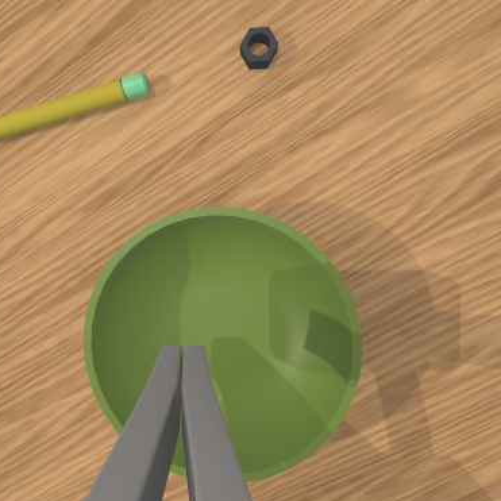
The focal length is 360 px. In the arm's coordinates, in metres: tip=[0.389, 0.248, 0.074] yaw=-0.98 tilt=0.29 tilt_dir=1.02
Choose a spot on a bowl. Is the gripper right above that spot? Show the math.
Bowl: at (243, 322)
Spot straight below the gripper: (201, 334)
Gap right in the image ≈ 0.017 m
Gap up in the image ≈ 0.005 m
Image right, in the arm's axes = (cos(yaw), sin(yaw)) = (cos(-0.98), sin(-0.98)) = (0.557, -0.830)
Image up, in the arm's axes = (-sin(yaw), cos(yaw)) = (0.830, 0.557)
Move = gap right × image right + gap up × image up = 0.017 × (0.557, -0.830) + 0.005 × (0.830, 0.557) = (0.014, -0.011) m
New position = tip + move = (0.389, 0.248) + (0.014, -0.011) = (0.403, 0.237) m
Length of the move = √(0.014² + (-0.011)²) = 0.018 m
Lined up (within 0.02 m)? 0.018 < 0.02, so yes
